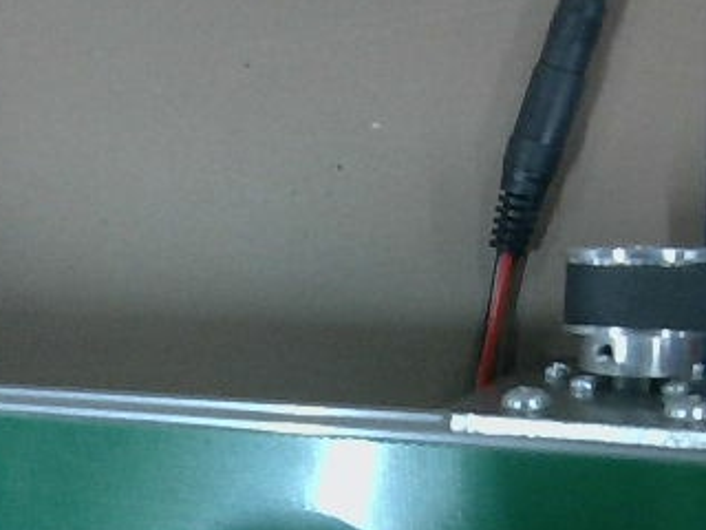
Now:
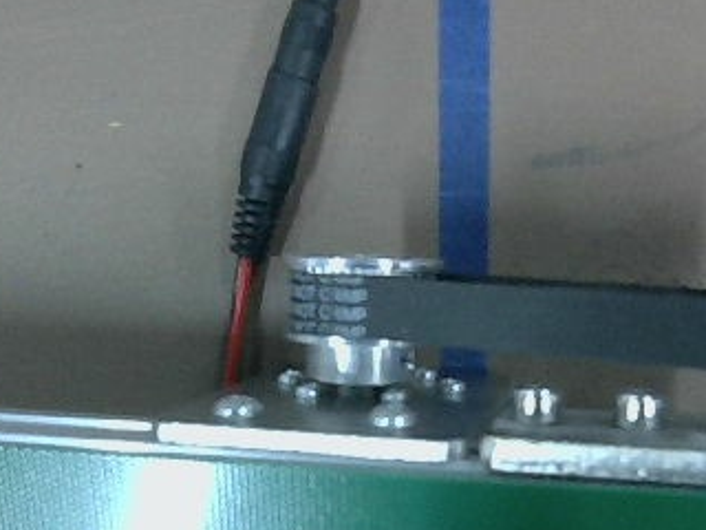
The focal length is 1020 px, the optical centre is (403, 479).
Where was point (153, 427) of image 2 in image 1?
[444, 418]
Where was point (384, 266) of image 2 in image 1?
[668, 256]
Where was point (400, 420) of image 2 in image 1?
[698, 412]
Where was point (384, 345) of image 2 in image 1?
[666, 336]
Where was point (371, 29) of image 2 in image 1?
[640, 18]
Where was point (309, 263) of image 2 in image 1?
[588, 255]
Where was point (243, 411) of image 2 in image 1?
[532, 403]
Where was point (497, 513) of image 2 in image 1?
out of view
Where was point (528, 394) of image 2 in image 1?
out of view
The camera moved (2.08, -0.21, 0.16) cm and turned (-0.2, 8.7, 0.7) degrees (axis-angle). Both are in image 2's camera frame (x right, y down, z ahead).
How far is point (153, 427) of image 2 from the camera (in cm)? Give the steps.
Match in image 1: (444, 418)
Lens distortion: small
With the camera's turn undone = (444, 418) rotated by (0.2, -8.7, -0.7) degrees = (288, 415)
Disparity in x = 288 - 153 = 135 px
Pixels from centre = 288 - 403 = -115 px
Depth = (focal length × move right - pixels from centre × move ahead) / disparity = (1020 × 2.08 - (-115) × 0.16) / 135 = (2121.6 - (-18.4)) / 135 = 2140 / 135 = 15.9 cm
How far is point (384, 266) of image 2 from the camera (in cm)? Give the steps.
Match in image 1: (668, 256)
Lens distortion: small
With the camera's turn undone = (668, 256) rotated by (0.2, -8.7, -0.7) degrees = (505, 256)
Disparity in x = 505 - 384 = 121 px
Pixels from centre = 505 - 403 = 102 px
Depth = (focal length × move right - pixels from centre × move ahead) / disparity = (1020 × 2.08 - 102 × 0.16) / 121 = (2121.6 - 16.32) / 121 = 2105.28 / 121 = 17.4 cm
